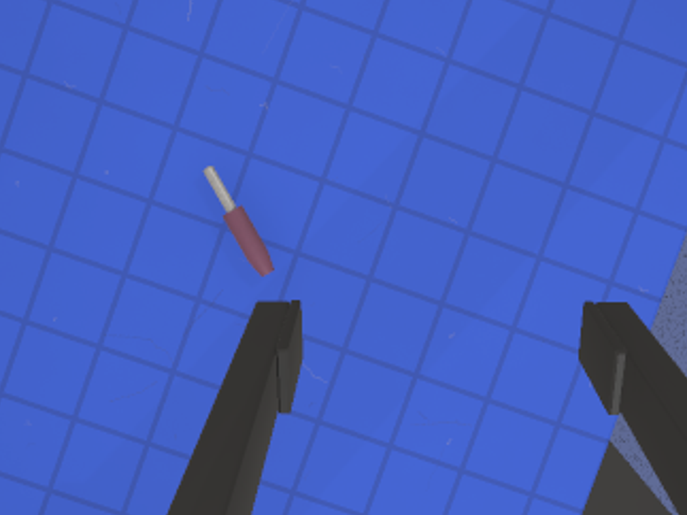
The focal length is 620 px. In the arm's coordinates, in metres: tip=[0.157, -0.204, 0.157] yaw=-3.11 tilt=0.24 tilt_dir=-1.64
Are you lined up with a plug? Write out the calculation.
Plug: pixel (241, 226)
Where the gripper would land: (412, 257)
Gap right in the picture ≈ -0.062 m
Gap up in the picture ≈ 0.012 m
Picture right, in the arm's axes = (cos(yaw), sin(yaw)) = (cos(-3.11), sin(-3.11)) = (-1.000, -0.032)
Picture up, in the arm's axes = (-sin(yaw), cos(yaw)) = (0.032, -1.000)
Move = gap right * picture right + gap up * picture up = -0.062 * (-1.000, -0.032) + 0.012 * (0.032, -1.000) = (0.062, -0.010) m
Goal = tip + move = (0.157, -0.204) + (0.062, -0.010) = (0.219, -0.214) m
Length of the move = sqrt(0.062^2 + (-0.010)^2) = 0.063 m
Lined up (within 0.02 m)? 0.063 >= 0.02, so no
